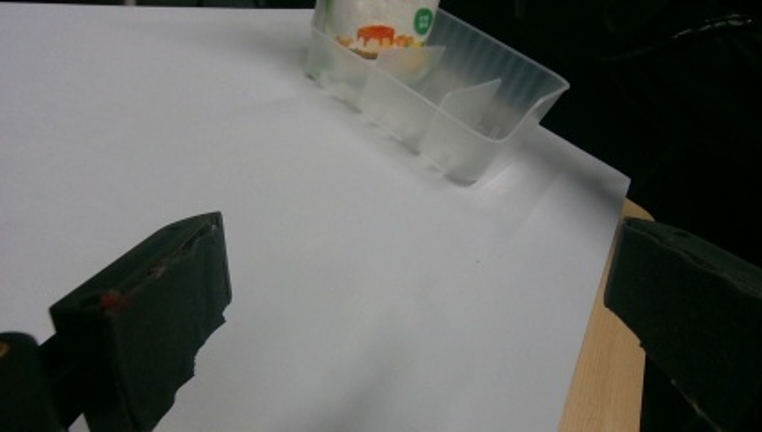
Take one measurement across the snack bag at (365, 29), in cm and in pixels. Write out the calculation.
True span ≈ 11.2 cm
Edge pixels: (326, 29), (430, 29)
Apparent span = 430 - 326 = 104 px
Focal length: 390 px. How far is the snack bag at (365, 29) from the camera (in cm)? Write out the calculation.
Depth = focal length × true span / apparent span = 390 × 11.2 / 104 = 42.0 cm
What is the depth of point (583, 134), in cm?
54.9
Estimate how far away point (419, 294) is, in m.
0.24
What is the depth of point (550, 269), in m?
0.30
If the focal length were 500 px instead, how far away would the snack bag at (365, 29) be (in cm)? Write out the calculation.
Depth = focal length × true span / apparent span = 500 × 11.2 / 104 = 53.8 cm
